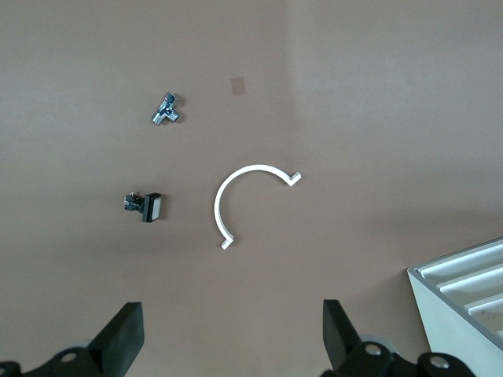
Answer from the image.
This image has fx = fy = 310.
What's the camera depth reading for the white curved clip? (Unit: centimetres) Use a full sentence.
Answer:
The white curved clip has a depth from the camera of 54.8 cm.
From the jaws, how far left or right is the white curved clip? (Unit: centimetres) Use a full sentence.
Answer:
The left/right gap between the gripper fingers and the white curved clip measures 7.9 cm right.
